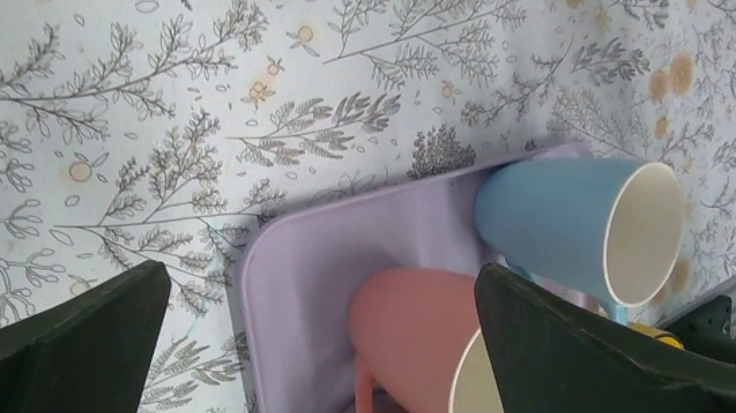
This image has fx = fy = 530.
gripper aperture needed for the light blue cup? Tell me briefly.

About 77 mm.

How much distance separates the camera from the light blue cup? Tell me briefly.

Looks like 276 mm.

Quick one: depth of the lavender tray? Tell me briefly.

About 301 mm from the camera.

